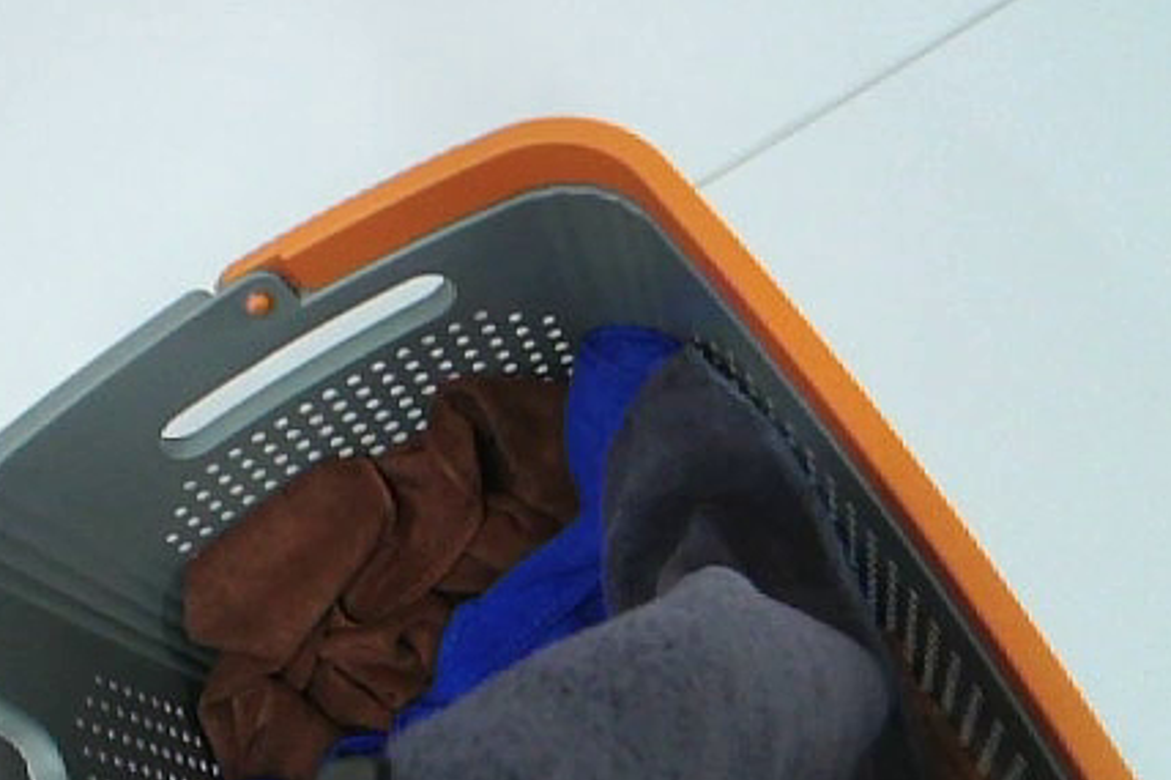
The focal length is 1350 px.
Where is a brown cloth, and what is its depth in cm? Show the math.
Position in the image: (324, 600)
Edge pixels: (201, 707), (562, 436)
Span in the image = √((562 − 201)² + (707 − 436)²) = 451 px
Actual span ≈ 17.6 cm
Distance = focal length × actual span ÷ span in the image = 1350 × 17.6 ÷ 451 = 52.7 cm
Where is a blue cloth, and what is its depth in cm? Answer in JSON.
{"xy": [548, 600], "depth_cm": 49.7}
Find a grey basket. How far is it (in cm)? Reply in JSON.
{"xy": [75, 521], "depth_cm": 47.0}
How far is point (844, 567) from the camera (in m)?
0.408
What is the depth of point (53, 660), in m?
0.455
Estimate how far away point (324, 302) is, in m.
0.436
